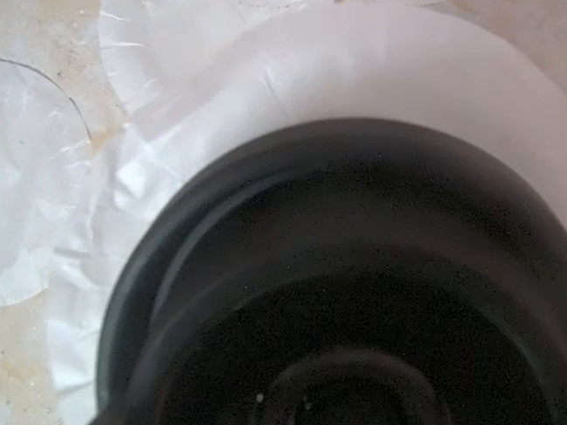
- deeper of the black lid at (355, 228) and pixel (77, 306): pixel (77, 306)
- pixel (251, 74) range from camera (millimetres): 113
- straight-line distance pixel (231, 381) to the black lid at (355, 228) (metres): 0.029
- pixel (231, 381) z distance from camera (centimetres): 9.6
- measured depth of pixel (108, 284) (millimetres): 123
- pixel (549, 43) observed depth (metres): 0.258
